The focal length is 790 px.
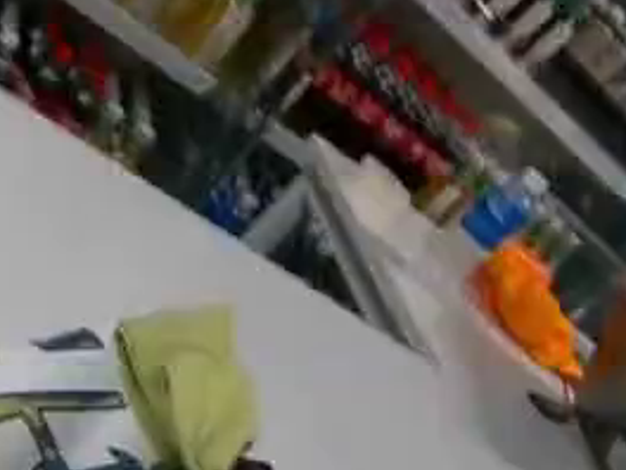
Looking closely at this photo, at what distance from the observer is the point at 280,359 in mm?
592

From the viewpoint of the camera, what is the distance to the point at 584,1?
1612mm

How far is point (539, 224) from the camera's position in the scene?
189.9 centimetres

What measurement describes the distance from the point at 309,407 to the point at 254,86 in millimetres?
850

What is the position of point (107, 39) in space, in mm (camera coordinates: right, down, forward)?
(-390, -372, 1466)

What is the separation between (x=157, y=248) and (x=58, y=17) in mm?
974

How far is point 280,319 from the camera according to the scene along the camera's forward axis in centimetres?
64.9

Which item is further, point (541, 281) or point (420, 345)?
point (541, 281)

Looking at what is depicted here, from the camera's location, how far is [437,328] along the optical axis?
3.326ft

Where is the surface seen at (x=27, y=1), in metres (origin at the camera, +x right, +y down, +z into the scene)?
(-0.518, -0.426, 1.376)

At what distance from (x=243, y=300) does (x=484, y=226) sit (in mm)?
566

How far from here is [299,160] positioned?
1509mm

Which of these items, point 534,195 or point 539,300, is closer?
point 534,195

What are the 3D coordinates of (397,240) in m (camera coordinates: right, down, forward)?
(0.120, 0.011, 1.222)

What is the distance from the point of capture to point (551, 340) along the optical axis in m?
1.332

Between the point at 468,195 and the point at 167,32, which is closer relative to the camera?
the point at 167,32

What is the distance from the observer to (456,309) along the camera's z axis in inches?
46.26

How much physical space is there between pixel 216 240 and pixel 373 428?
0.198 meters

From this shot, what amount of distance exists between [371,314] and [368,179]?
0.278 meters

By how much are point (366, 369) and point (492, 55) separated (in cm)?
103.3

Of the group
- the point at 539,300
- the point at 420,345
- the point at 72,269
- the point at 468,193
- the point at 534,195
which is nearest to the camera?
the point at 72,269

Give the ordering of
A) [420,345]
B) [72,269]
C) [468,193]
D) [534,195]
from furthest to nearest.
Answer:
1. [468,193]
2. [534,195]
3. [420,345]
4. [72,269]

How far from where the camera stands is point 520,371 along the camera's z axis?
118.0cm
